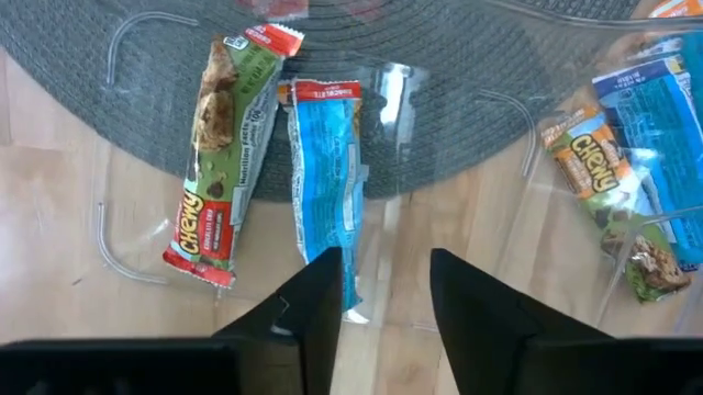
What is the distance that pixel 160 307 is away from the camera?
0.635ft

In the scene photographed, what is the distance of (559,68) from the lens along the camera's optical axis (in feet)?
0.63

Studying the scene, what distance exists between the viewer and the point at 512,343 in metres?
0.06

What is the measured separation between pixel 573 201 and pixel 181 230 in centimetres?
21.0

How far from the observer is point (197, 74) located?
0.579 ft

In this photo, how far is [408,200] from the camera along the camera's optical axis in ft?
0.64

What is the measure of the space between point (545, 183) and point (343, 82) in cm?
12.5

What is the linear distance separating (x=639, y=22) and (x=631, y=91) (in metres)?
0.04

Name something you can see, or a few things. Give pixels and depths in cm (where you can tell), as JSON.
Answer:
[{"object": "blue bar", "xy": [327, 187], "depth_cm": 16.7}, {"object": "green-and-red Chewy bar", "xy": [225, 155], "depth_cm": 16.1}, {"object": "clear tray", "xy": [105, 224]}]

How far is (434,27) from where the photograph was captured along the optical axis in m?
0.18

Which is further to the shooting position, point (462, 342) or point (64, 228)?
point (64, 228)

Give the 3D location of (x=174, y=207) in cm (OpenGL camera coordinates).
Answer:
(-9.5, -0.4, -18.6)

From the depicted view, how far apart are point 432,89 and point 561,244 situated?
118 millimetres

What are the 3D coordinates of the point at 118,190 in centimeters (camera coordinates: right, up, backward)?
(-12.3, 0.6, -18.3)

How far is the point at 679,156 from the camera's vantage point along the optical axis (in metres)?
0.18

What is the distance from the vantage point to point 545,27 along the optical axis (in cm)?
18.7

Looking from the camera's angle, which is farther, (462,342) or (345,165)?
(345,165)
